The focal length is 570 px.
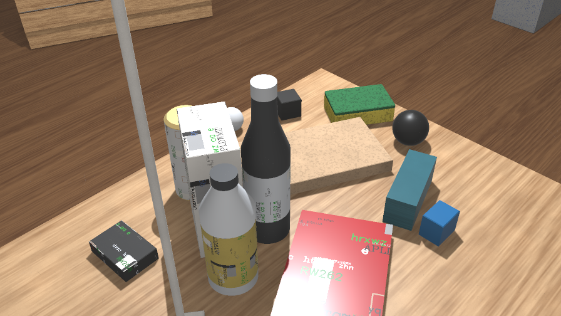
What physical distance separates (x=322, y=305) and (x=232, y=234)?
137 millimetres

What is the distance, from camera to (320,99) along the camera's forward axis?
1.008 m

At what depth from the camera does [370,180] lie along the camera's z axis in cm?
84.3

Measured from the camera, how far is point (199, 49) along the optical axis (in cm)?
237.3

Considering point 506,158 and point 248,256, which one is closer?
point 248,256

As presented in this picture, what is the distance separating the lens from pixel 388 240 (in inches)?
28.69

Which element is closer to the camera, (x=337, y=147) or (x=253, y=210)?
(x=253, y=210)

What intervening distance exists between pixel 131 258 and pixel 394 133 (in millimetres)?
439

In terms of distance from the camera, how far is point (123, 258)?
2.311 feet

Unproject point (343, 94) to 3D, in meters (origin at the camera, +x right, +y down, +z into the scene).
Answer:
(0.106, -0.107, 0.959)

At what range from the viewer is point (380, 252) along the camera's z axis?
71.3cm

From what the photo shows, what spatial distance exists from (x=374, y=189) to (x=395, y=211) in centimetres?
7.7

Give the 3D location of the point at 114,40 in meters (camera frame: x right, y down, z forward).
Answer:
(-0.710, -0.503, 2.437)

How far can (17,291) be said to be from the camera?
69.2 centimetres

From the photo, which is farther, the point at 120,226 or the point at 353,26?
the point at 353,26

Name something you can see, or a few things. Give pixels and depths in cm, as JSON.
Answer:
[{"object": "bottle", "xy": [267, 162], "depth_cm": 65.9}, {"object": "sponge", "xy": [360, 104], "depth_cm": 93.6}, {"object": "block", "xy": [409, 189], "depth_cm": 75.9}]

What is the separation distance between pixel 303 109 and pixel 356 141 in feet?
0.472

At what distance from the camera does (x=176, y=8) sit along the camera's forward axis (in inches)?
98.58
